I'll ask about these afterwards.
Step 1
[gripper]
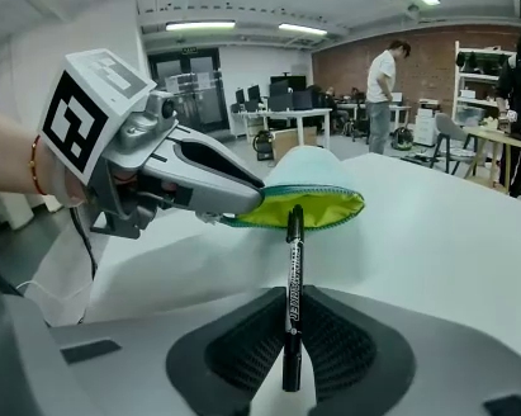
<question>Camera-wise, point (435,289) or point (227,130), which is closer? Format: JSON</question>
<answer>{"result": "point (435,289)"}</answer>
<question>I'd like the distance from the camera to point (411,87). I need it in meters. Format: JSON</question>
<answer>{"result_m": 2.88}</answer>
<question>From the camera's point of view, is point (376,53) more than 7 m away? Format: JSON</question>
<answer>{"result": false}</answer>
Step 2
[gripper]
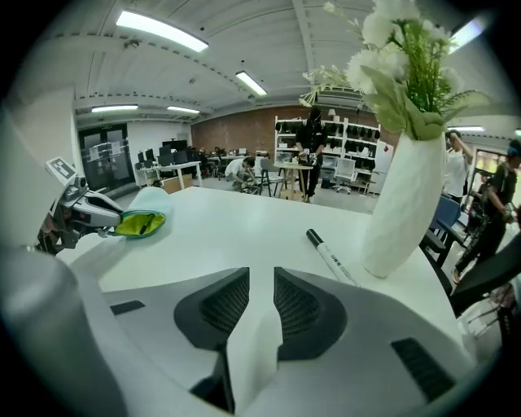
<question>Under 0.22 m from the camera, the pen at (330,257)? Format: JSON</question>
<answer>{"result": true}</answer>
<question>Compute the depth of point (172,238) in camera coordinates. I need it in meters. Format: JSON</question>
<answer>{"result_m": 0.21}</answer>
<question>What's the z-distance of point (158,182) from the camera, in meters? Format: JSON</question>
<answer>{"result_m": 2.34}</answer>
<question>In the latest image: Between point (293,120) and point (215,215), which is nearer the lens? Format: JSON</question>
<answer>{"result": "point (215,215)"}</answer>
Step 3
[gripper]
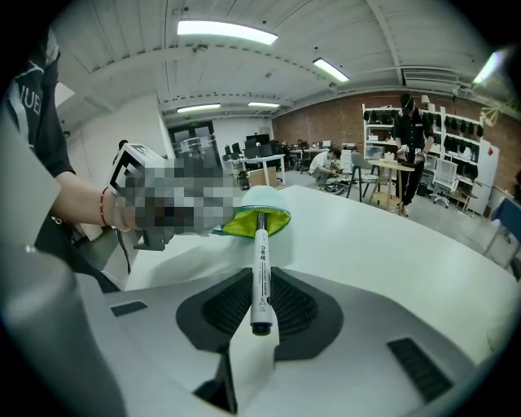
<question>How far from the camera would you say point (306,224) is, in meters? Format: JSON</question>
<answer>{"result_m": 0.27}</answer>
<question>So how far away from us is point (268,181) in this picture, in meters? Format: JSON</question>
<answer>{"result_m": 2.72}</answer>
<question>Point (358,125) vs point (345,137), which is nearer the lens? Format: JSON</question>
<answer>{"result": "point (358,125)"}</answer>
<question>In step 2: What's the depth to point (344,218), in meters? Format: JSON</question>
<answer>{"result_m": 0.27}</answer>
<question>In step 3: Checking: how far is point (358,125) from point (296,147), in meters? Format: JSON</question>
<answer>{"result_m": 2.52}</answer>
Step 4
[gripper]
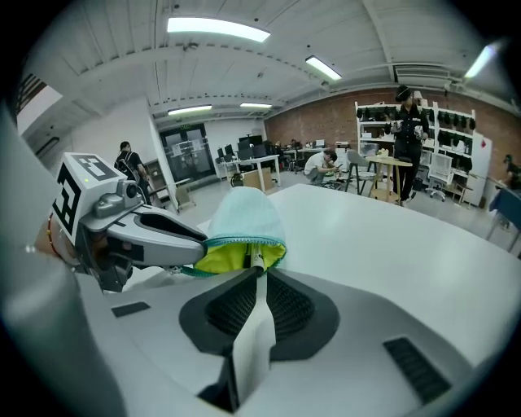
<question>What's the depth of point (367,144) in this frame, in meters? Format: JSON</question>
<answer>{"result_m": 2.37}</answer>
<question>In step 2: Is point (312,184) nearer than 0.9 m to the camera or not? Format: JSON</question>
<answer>{"result": false}</answer>
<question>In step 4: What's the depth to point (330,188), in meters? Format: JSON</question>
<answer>{"result_m": 2.09}</answer>
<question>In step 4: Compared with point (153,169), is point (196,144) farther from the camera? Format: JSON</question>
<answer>{"result": true}</answer>
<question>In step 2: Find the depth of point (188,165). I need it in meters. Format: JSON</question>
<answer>{"result_m": 2.36}</answer>
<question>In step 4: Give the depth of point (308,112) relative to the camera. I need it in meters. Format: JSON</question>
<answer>{"result_m": 3.75}</answer>
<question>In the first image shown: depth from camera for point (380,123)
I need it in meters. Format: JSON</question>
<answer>{"result_m": 1.71}</answer>
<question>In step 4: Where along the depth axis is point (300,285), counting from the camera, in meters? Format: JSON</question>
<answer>{"result_m": 0.06}</answer>
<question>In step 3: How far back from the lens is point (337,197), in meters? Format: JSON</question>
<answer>{"result_m": 0.37}</answer>
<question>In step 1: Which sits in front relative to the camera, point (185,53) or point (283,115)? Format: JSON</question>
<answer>{"result": "point (283,115)"}</answer>
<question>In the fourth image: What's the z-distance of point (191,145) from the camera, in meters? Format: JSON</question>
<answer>{"result_m": 4.40}</answer>
